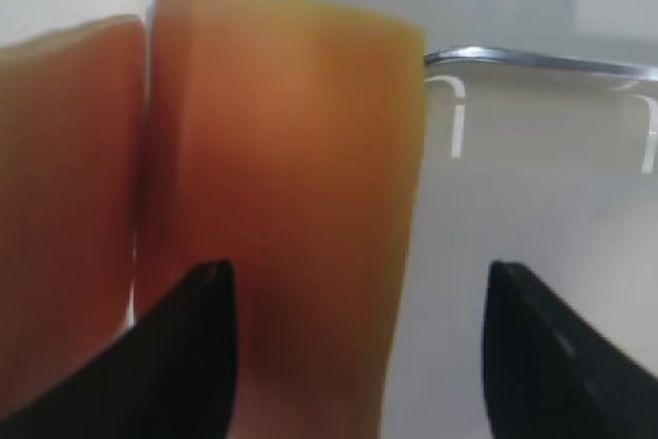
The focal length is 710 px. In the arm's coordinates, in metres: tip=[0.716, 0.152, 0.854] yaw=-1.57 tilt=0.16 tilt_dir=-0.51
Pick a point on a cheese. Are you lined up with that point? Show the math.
Cheese: pixel (275, 231)
Going straight down, the gripper lands at: (362, 290)
Gap right in the picture ≈ -0.014 m
Gap up in the picture ≈ 0.013 m
Picture right, in the arm's axes = (cos(yaw), sin(yaw)) = (cos(-1.57), sin(-1.57)) = (0.001, -1.000)
Picture up, in the arm's axes = (-sin(yaw), cos(yaw)) = (1.000, 0.001)
Move = gap right · picture right + gap up · picture up = -0.014 · (0.001, -1.000) + 0.013 · (1.000, 0.001) = (0.013, 0.014) m
Target = tip + move = (0.716, 0.152) + (0.013, 0.014) = (0.729, 0.166) m
Length of the move = √(0.013² + 0.014²) = 0.019 m
Lined up (within 0.02 m)? 0.019 < 0.02, so yes
